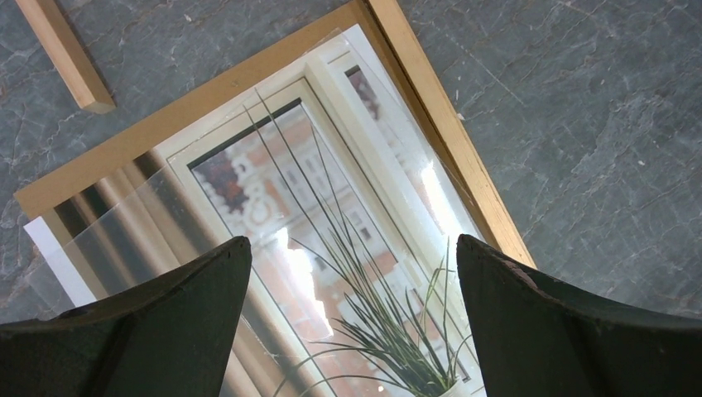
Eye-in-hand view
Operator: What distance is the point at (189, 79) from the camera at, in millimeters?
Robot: The camera is 272 mm from the point at (189, 79).
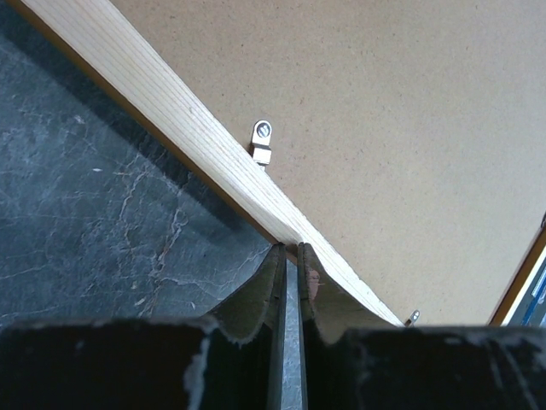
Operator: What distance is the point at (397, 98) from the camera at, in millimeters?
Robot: The camera is 172 mm from the point at (397, 98).
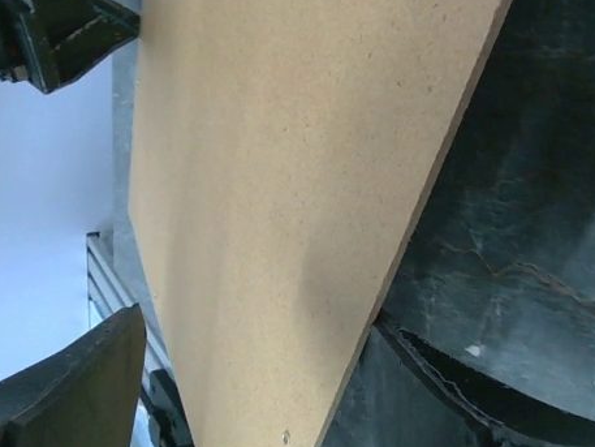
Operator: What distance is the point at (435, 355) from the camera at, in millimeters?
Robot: The camera is 108 mm from the point at (435, 355).
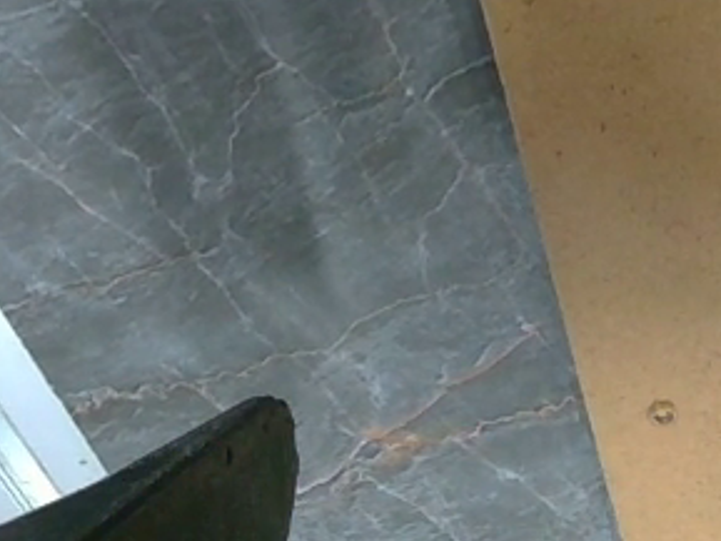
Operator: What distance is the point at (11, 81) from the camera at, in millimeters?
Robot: The camera is 165 mm from the point at (11, 81).
